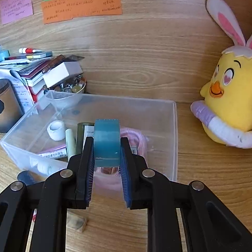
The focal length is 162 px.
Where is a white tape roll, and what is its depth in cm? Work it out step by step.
Location: (56, 129)
Edge pixels: (54, 120), (58, 141)
Span in the image = sqrt((58 - 54)^2 + (141 - 120)^2) = 21 px
Actual span ≈ 4.3 cm
Distance from the camera = focal length * actual span / span in the image = 162 * 4.3 / 21 = 33.2 cm
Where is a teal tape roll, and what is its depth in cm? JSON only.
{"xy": [106, 142], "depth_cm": 11.0}
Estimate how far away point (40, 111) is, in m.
0.308
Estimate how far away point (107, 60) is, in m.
0.380
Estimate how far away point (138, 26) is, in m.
0.311
